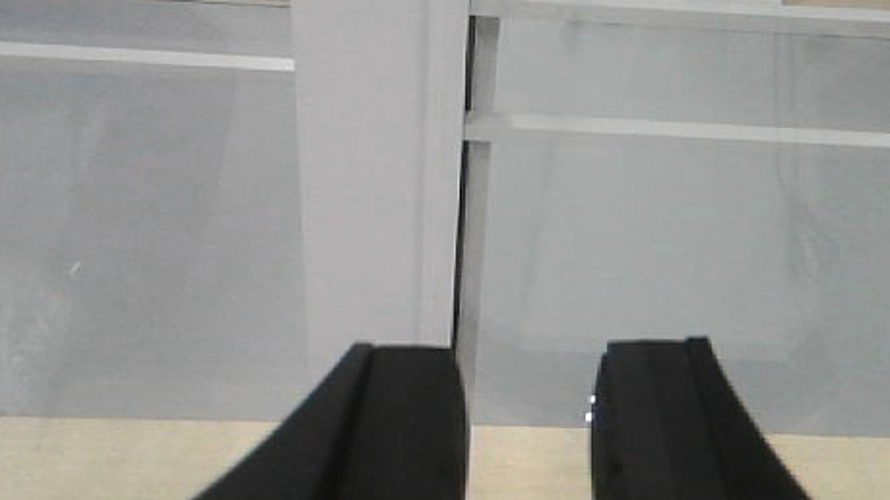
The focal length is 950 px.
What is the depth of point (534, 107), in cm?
49.6
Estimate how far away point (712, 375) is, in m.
0.11
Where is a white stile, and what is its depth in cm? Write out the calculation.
Location: (377, 26)
Edges: (293, 55), (464, 55)
Size in the image = 464 − 293 = 171 px
Real size ≈ 7.4 cm
Distance from the camera = focal length × real size / size in the image = 950 × 7.4 / 171 = 41.1 cm
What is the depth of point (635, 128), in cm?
50.5
